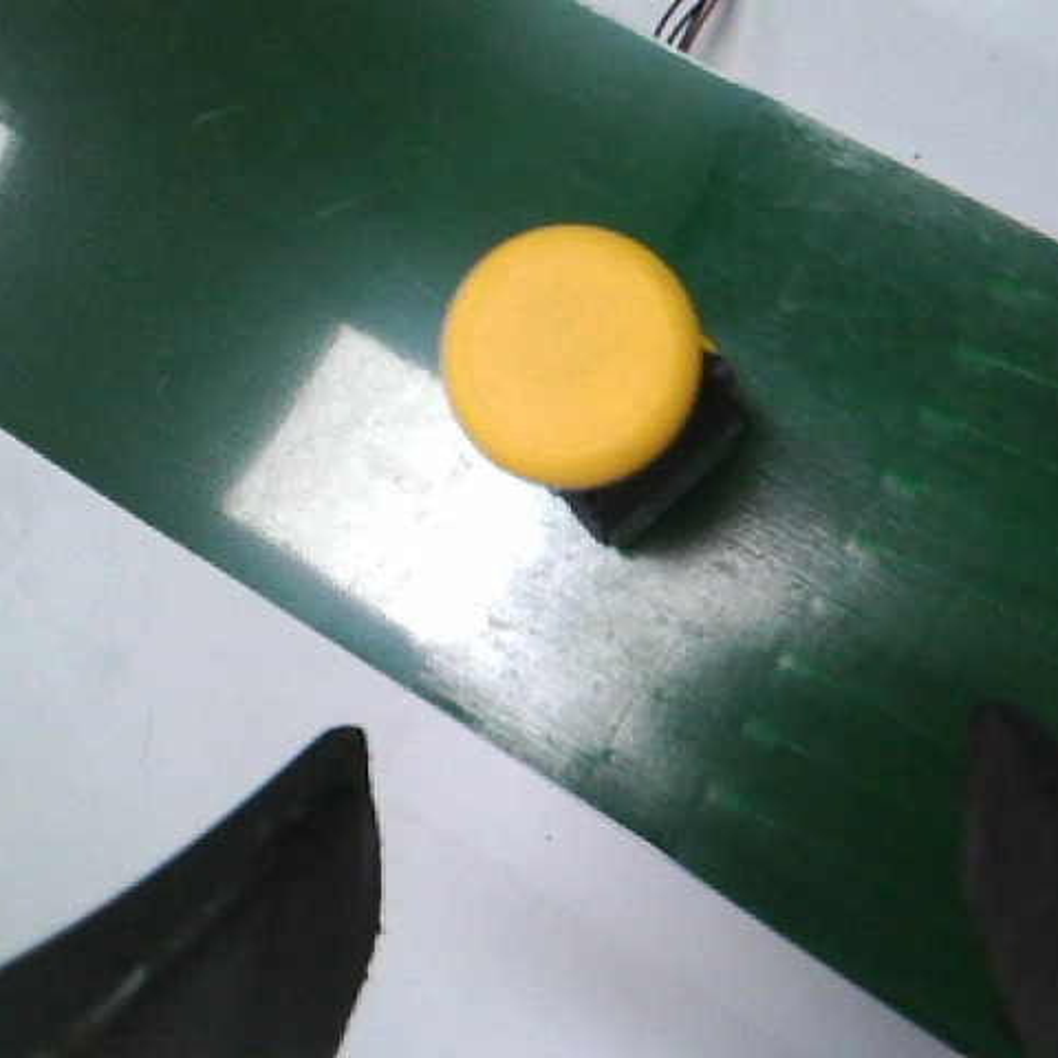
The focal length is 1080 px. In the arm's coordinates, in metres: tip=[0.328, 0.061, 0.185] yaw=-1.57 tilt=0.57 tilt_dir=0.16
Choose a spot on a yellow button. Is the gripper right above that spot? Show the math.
Yellow button: pixel (571, 331)
Where the gripper would land: (729, 763)
Offset right in the picture ~ -0.015 m
Offset up in the picture ~ 0.061 m
Picture right, in the arm's axes = (cos(yaw), sin(yaw)) = (cos(-1.57), sin(-1.57)) = (0.001, -1.000)
Picture up, in the arm's axes = (-sin(yaw), cos(yaw)) = (1.000, 0.001)
Move = offset right * picture right + offset up * picture up = -0.015 * (0.001, -1.000) + 0.061 * (1.000, 0.001) = (0.061, 0.015) m
Goal = tip + move = (0.328, 0.061) + (0.061, 0.015) = (0.389, 0.076) m
Distance to move = sqrt(0.061**2 + 0.015**2) = 0.063 m
Lined up (within 0.02 m)? 0.063 >= 0.02, so no
